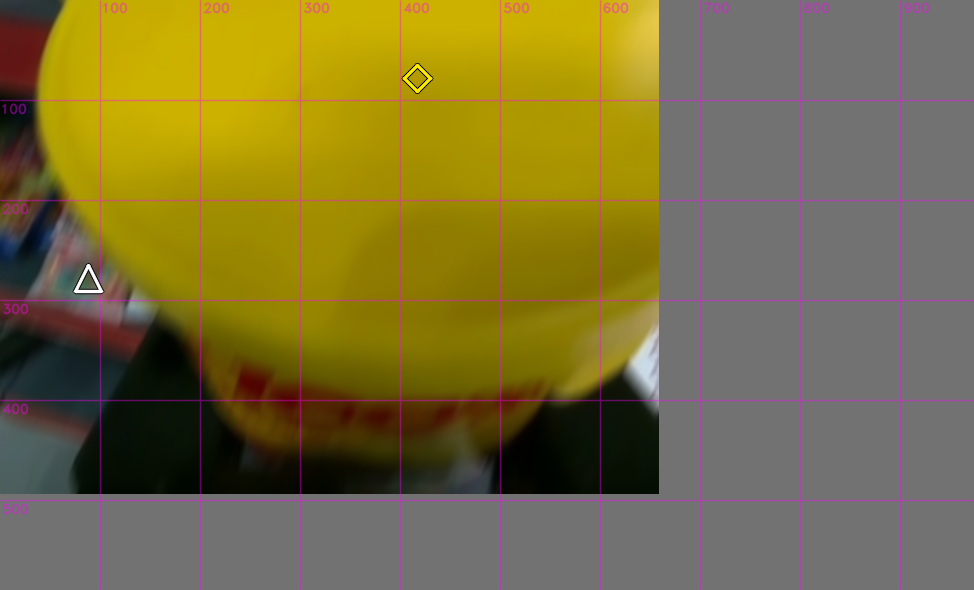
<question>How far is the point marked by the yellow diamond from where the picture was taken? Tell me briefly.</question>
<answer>Approximately 6.0 centimetres.</answer>
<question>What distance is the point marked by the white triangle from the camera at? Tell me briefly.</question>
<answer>About 67.4 centimetres.</answer>
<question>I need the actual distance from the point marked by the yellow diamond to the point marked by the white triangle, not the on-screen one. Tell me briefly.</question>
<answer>That's roughly 68.7 centimetres.</answer>
